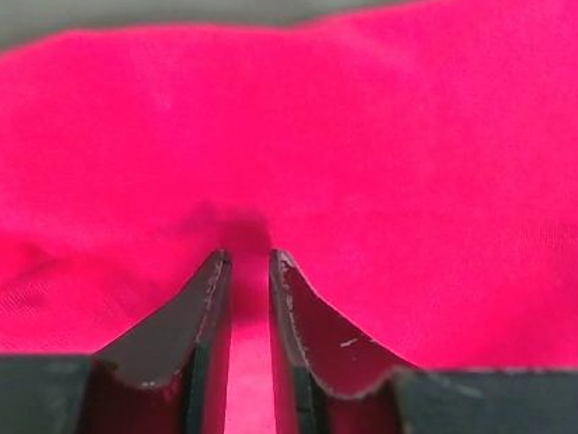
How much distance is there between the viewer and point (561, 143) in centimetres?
15.0

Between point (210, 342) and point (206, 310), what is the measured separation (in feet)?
0.04

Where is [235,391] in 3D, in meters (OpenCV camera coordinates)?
(-0.016, 0.051, 0.163)

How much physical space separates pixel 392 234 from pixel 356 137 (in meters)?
0.03

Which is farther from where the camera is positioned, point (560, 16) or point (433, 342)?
point (433, 342)

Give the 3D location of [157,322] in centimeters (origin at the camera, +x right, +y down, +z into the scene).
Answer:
(-2.3, 1.8, 9.4)

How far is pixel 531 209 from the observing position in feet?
0.51

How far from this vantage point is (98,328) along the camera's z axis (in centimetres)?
13.8

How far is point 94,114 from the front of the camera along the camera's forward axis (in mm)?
122

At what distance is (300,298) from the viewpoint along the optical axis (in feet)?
0.35

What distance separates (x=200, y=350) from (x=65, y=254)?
0.217ft

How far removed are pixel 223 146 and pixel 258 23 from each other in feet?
0.12

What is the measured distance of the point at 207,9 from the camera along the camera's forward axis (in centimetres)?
14.3

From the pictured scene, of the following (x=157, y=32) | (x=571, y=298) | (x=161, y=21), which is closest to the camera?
(x=157, y=32)

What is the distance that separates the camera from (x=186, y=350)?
0.08m

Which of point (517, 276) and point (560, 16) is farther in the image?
point (517, 276)

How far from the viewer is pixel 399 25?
0.13 metres

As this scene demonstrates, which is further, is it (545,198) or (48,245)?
(545,198)

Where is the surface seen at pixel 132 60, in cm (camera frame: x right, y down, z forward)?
(-3.6, -3.6, 12.1)

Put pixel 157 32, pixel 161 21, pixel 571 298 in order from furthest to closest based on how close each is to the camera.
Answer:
pixel 571 298 > pixel 161 21 > pixel 157 32

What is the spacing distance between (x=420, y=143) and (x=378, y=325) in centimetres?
5.3

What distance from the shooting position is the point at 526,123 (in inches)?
5.75

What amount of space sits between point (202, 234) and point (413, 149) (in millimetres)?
58
